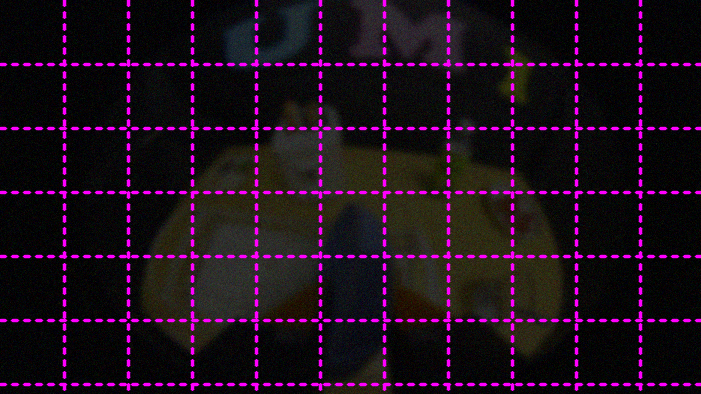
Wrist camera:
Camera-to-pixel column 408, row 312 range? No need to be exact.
82 mm
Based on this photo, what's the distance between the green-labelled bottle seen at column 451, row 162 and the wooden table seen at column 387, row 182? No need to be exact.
164 mm
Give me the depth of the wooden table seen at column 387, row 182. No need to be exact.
428 mm
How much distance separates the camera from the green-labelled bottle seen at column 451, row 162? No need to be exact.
301 mm
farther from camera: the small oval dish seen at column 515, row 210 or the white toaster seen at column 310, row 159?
the small oval dish
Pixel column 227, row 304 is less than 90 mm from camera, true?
no
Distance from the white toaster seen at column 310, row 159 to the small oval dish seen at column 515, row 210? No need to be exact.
496 mm
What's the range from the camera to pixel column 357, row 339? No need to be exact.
67 mm
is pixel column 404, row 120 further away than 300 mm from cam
yes
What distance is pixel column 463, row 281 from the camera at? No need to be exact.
249 mm
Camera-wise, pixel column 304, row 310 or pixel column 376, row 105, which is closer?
pixel column 304, row 310
